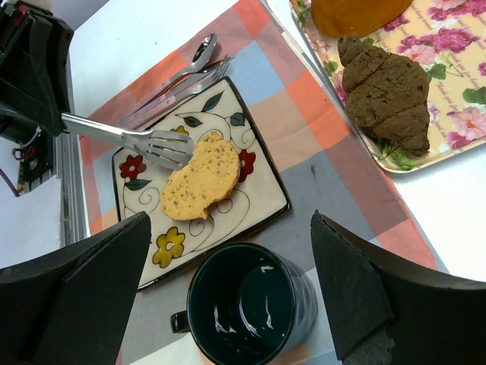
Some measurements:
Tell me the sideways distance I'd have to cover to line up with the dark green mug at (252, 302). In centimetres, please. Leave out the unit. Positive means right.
1.5
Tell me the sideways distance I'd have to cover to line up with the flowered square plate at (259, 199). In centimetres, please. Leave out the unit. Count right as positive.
2.2
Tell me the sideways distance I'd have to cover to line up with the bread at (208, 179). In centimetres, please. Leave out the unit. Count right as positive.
-3.3
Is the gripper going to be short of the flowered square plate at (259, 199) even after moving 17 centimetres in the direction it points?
No.
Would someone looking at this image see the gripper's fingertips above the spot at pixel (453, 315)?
Yes.
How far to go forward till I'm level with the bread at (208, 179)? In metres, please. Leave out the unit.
0.133
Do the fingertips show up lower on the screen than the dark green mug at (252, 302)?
No.
